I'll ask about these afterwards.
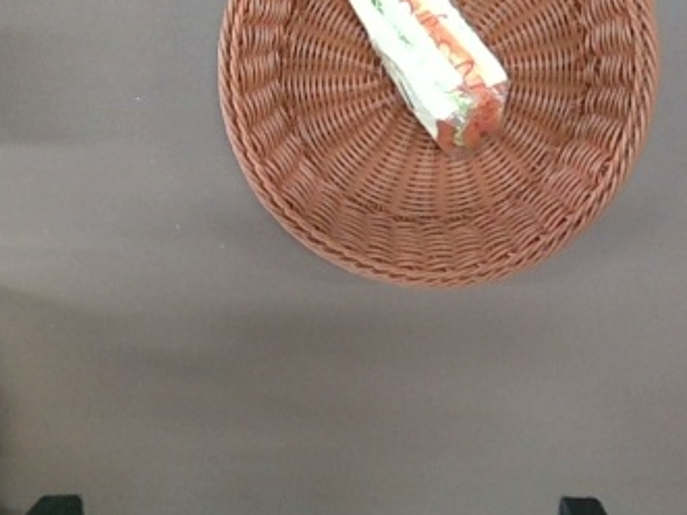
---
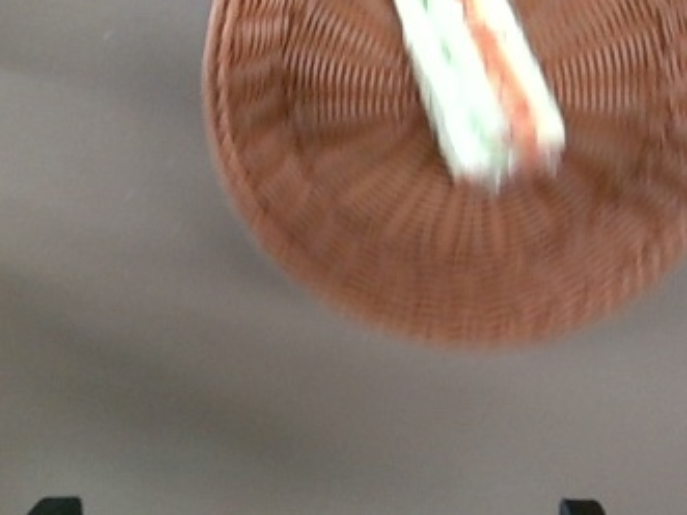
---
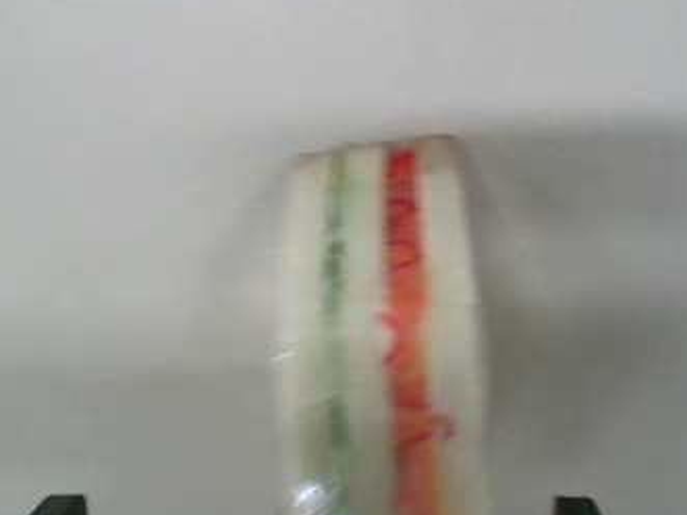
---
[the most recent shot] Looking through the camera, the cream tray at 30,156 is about 24.7 centimetres away.
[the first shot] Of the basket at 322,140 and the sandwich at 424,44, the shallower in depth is the sandwich.
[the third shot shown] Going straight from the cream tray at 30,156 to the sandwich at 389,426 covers 14.1 centimetres.
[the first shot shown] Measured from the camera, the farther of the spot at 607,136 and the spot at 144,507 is the spot at 144,507.
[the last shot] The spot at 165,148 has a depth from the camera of 24.3 centimetres.
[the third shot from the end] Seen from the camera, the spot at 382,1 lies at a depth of 51.6 centimetres.
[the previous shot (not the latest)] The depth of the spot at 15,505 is 61.8 centimetres.
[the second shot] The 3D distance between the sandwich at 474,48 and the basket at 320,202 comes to 14.9 centimetres.
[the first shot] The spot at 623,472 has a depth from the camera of 65.8 centimetres.
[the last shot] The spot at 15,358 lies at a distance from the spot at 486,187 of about 16.1 centimetres.
